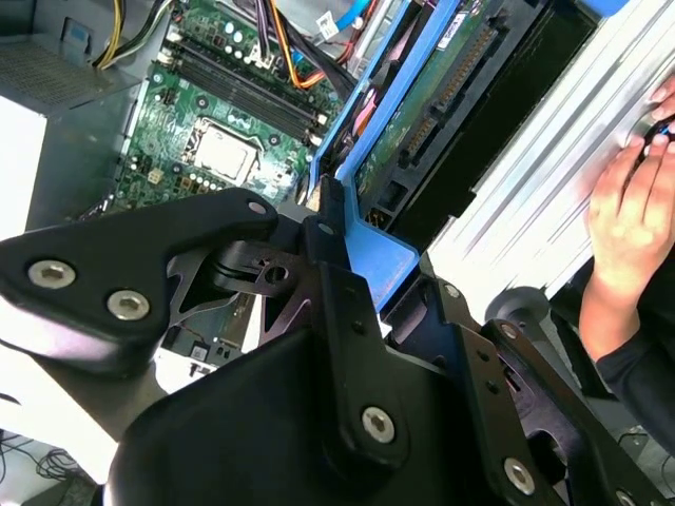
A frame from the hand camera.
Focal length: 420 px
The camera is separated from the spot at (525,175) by 45.0 cm.
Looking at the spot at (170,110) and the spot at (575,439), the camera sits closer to the spot at (575,439).
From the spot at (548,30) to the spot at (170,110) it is 36.6 cm.
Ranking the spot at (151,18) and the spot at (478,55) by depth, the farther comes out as the spot at (151,18).
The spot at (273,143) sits 41.1 cm from the camera.
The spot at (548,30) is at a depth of 10.8 cm.
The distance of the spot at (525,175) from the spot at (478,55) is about 37.5 cm.
